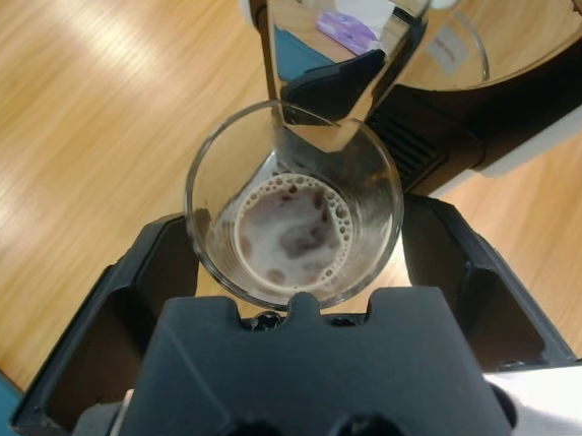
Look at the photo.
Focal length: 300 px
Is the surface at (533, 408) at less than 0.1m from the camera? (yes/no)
Yes
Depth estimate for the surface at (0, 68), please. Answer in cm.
23.3
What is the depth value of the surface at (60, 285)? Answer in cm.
19.5
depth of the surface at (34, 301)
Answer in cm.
19.3
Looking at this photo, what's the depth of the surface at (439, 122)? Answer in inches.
3.3
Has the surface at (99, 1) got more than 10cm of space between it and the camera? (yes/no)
Yes
